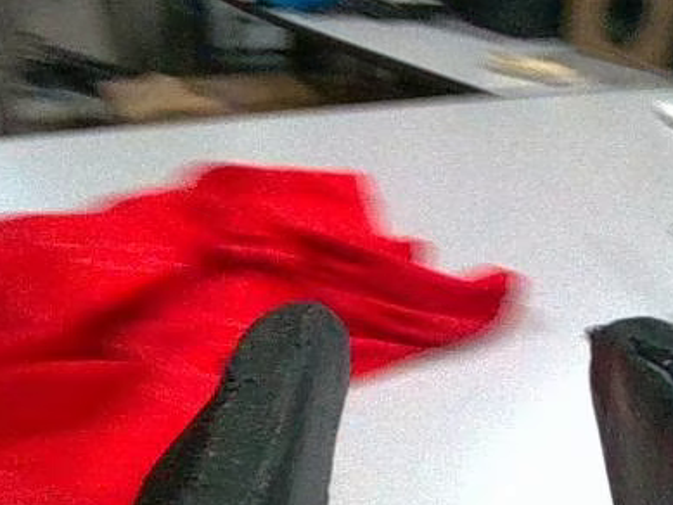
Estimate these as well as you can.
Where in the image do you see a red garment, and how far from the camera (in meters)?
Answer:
[59, 345], 0.230 m
